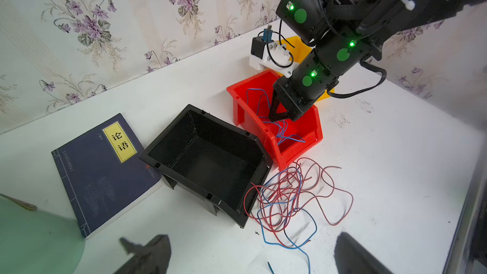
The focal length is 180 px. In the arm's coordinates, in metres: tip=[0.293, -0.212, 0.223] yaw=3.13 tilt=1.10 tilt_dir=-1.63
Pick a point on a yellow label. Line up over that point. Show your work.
Yellow label: at (120, 141)
Spot straight below the gripper: (241, 265)
Error right in the picture: about -0.244 m
Error up in the picture: about 0.191 m
Picture right, in the arm's axes = (cos(yaw), sin(yaw)) = (cos(3.13), sin(3.13)) = (-1.000, 0.012)
Picture up, in the arm's axes = (-sin(yaw), cos(yaw)) = (-0.012, -1.000)
Move = error right * picture right + error up * picture up = -0.244 * (-1.000, 0.012) + 0.191 * (-0.012, -1.000) = (0.242, -0.194) m
New position = tip + move = (0.293, -0.212) + (0.242, -0.194) = (0.535, -0.406) m
Distance to move = sqrt(0.242^2 + (-0.194)^2) = 0.310 m
Lined up already (within 0.02 m)? 0.310 >= 0.02, so no
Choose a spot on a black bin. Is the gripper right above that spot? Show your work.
Black bin: at (209, 154)
Spot straight below the gripper: (241, 265)
Error right in the picture: about -0.071 m
Error up in the picture: about 0.174 m
Picture right, in the arm's axes = (cos(yaw), sin(yaw)) = (cos(3.13), sin(3.13)) = (-1.000, 0.012)
Picture up, in the arm's axes = (-sin(yaw), cos(yaw)) = (-0.012, -1.000)
Move = error right * picture right + error up * picture up = -0.071 * (-1.000, 0.012) + 0.174 * (-0.012, -1.000) = (0.069, -0.175) m
New position = tip + move = (0.293, -0.212) + (0.069, -0.175) = (0.362, -0.387) m
Distance to move = sqrt(0.069^2 + (-0.175)^2) = 0.188 m
Lined up (within 0.02 m)? 0.188 >= 0.02, so no
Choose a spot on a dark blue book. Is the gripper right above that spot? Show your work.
Dark blue book: at (107, 180)
Spot straight below the gripper: (241, 265)
Error right in the picture: about -0.236 m
Error up in the picture: about 0.116 m
Picture right, in the arm's axes = (cos(yaw), sin(yaw)) = (cos(3.13), sin(3.13)) = (-1.000, 0.012)
Picture up, in the arm's axes = (-sin(yaw), cos(yaw)) = (-0.012, -1.000)
Move = error right * picture right + error up * picture up = -0.236 * (-1.000, 0.012) + 0.116 * (-0.012, -1.000) = (0.235, -0.119) m
New position = tip + move = (0.293, -0.212) + (0.235, -0.119) = (0.528, -0.331) m
Distance to move = sqrt(0.235^2 + (-0.119)^2) = 0.263 m
Lined up (within 0.02 m)? 0.263 >= 0.02, so no
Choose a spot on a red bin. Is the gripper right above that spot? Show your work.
Red bin: at (283, 152)
Spot straight below the gripper: (241, 265)
Error right in the picture: about 0.070 m
Error up in the picture: about 0.159 m
Picture right, in the arm's axes = (cos(yaw), sin(yaw)) = (cos(3.13), sin(3.13)) = (-1.000, 0.012)
Picture up, in the arm's axes = (-sin(yaw), cos(yaw)) = (-0.012, -1.000)
Move = error right * picture right + error up * picture up = 0.070 * (-1.000, 0.012) + 0.159 * (-0.012, -1.000) = (-0.072, -0.158) m
New position = tip + move = (0.293, -0.212) + (-0.072, -0.158) = (0.221, -0.370) m
Distance to move = sqrt((-0.072)^2 + (-0.158)^2) = 0.174 m
Lined up (within 0.02 m)? 0.174 >= 0.02, so no
